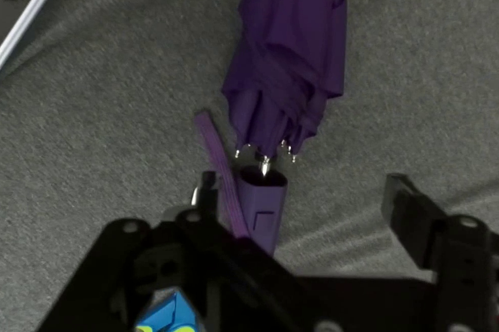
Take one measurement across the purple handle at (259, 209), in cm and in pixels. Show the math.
Physical size: about 3.1 cm
Opposite edges: (241, 206), (282, 213)
Size in pixels = sqrt((282 - 241)^2 + (213 - 206)^2) = 42 px
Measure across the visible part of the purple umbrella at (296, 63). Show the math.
Physical size: about 7.1 cm
Opposite edges: (232, 61), (344, 65)
Size in pixels = sqrt((344 - 232)^2 + (65 - 61)^2) = 112 px
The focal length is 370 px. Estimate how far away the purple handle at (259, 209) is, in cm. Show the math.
Distance = focal length * physical size / size in pixels = 370 * 3.1 / 42 = 27.3 cm
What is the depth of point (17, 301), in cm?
30.0
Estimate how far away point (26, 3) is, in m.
0.214
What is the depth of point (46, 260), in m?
0.292
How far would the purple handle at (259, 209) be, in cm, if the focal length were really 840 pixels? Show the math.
Distance = focal length * physical size / size in pixels = 840 * 3.1 / 42 = 62.0 cm
